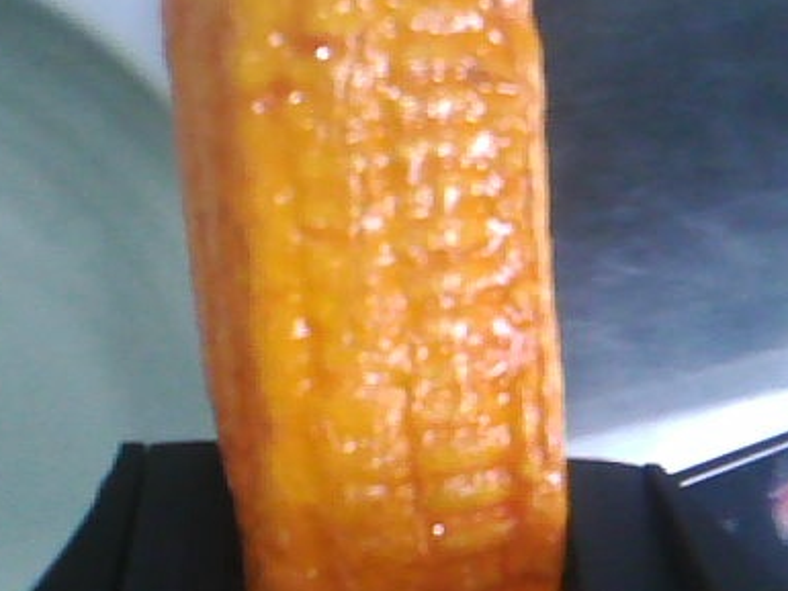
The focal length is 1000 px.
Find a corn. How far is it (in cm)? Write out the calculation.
Pixel: (357, 48)
Endpoints: (205, 342), (554, 313)
Apparent span = √((554 − 205)² + (342 − 313)²) = 350 px
Physical span ≈ 3.3 cm
Depth = focal length × physical span / apparent span = 1000 × 3.3 / 350 = 9.4 cm
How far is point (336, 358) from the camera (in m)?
0.088
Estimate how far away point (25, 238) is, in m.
0.188
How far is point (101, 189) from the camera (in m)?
0.189
